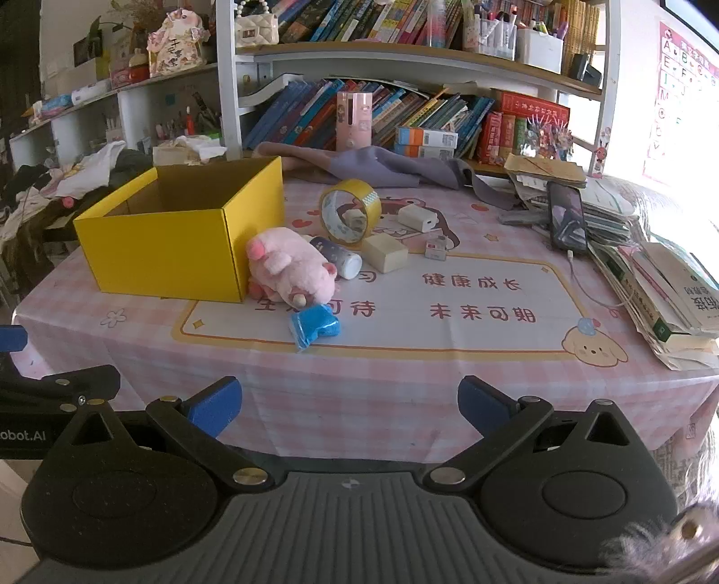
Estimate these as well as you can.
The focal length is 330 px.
The spot at pixel (223, 109) appears at a camera distance of 69.1 centimeters.
The spot at pixel (415, 323) appears at a camera distance of 35.8 centimeters.
The spot at pixel (463, 309) appears at a camera distance of 37.8 centimeters.
